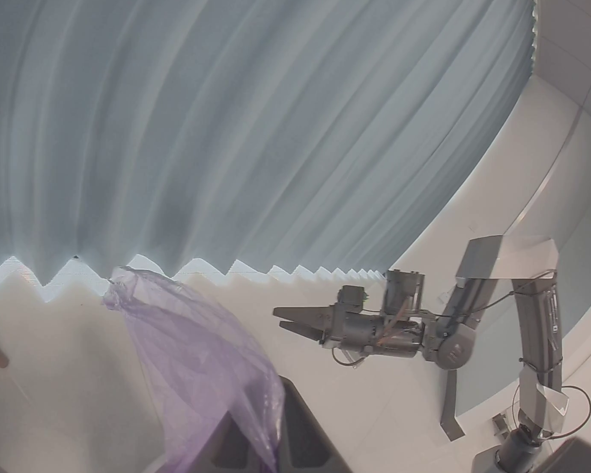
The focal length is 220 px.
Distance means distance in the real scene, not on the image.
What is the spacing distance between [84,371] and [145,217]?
1.411 ft

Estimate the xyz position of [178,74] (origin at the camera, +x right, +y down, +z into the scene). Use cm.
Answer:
(-22.1, -33.9, 36.2)

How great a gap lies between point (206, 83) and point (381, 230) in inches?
53.92

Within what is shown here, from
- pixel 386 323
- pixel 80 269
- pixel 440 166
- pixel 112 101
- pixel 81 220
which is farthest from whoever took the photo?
pixel 440 166

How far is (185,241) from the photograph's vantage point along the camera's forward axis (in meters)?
0.630

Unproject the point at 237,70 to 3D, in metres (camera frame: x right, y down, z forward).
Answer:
(-0.118, -0.380, 0.436)

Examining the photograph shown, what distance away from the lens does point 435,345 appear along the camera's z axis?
24.9cm

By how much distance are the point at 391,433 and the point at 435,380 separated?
0.804 m

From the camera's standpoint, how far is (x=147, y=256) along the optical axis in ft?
2.107

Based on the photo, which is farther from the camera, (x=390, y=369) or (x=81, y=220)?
(x=390, y=369)

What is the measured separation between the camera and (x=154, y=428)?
0.310 metres

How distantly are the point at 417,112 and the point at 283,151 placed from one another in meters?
0.664

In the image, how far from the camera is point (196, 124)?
0.481m

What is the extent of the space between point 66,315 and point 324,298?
3.830ft

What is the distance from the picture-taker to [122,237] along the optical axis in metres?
0.492

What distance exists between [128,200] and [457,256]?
2500 mm

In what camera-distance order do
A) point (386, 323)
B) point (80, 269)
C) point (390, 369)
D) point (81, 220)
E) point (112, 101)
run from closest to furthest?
1. point (386, 323)
2. point (112, 101)
3. point (81, 220)
4. point (80, 269)
5. point (390, 369)

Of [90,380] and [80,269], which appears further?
[80,269]

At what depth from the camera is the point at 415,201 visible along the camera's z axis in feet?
4.909

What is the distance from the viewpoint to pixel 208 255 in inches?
31.39

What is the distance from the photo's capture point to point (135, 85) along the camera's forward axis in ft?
1.061

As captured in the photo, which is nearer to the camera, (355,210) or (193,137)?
(193,137)

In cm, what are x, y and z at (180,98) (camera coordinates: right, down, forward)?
(-23.3, -30.7, 40.3)
